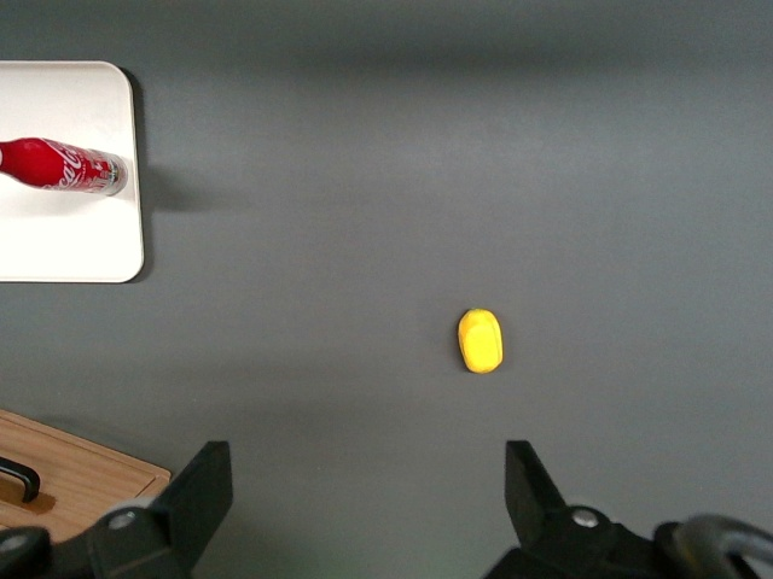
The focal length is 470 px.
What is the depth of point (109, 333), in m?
0.606
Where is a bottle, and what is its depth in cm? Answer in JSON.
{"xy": [44, 163], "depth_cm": 45.3}
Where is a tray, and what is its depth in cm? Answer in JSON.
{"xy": [60, 235], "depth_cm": 58.7}
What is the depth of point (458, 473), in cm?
62.4
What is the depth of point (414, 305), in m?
0.593
